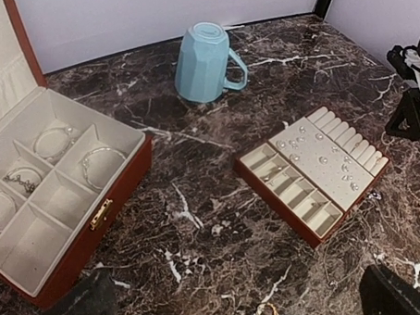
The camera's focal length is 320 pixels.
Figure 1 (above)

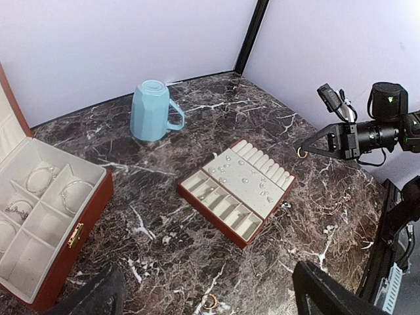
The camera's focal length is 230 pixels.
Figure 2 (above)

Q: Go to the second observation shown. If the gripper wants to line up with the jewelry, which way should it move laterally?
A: left
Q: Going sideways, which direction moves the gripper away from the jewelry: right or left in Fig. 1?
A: right
